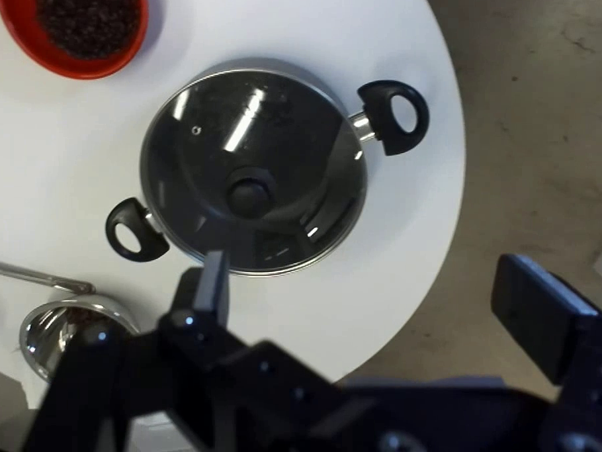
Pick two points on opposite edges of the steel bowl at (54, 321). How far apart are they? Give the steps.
Physical span ≈ 17.2 cm
Endpoints: (23, 355), (119, 303)
Apparent span = √((119 − 23)² + (355 − 303)²) = 109 px
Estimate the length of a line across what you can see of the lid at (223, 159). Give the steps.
Physical span ≈ 24.3 cm
Endpoints: (148, 133), (360, 209)
Apparent span = √((360 − 148)² + (209 − 133)²) = 225 px
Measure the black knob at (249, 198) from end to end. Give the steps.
Physical span ≈ 4.7 cm
Endpoints: (227, 198), (271, 198)
Apparent span = 271 − 227 = 44 px
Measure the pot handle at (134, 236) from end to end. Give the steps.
Physical span ≈ 7.7 cm
Endpoints: (115, 206), (149, 260)
Apparent span = √((149 − 115)² + (260 − 206)²) = 64 px
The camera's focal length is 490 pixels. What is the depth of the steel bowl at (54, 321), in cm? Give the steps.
Distance from the camera = focal length × physical span ÷ apparent span = 490 × 17.2 ÷ 109 = 77.3 cm
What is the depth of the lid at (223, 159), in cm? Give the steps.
Distance from the camera = focal length × physical span ÷ apparent span = 490 × 24.3 ÷ 225 = 52.9 cm
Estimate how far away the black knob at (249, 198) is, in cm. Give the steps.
Distance from the camera = focal length × physical span ÷ apparent span = 490 × 4.7 ÷ 44 = 52.3 cm
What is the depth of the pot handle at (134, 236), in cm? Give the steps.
Distance from the camera = focal length × physical span ÷ apparent span = 490 × 7.7 ÷ 64 = 59.0 cm
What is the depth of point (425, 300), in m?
1.695
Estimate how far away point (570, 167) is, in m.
1.418
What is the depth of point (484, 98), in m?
1.354
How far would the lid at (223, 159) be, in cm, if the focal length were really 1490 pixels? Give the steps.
Distance from the camera = focal length × physical span ÷ apparent span = 1490 × 24.3 ÷ 225 = 160.9 cm
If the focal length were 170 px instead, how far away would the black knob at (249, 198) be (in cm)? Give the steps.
Distance from the camera = focal length × physical span ÷ apparent span = 170 × 4.7 ÷ 44 = 18.2 cm
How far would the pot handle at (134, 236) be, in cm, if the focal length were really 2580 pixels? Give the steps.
Distance from the camera = focal length × physical span ÷ apparent span = 2580 × 7.7 ÷ 64 = 310.4 cm
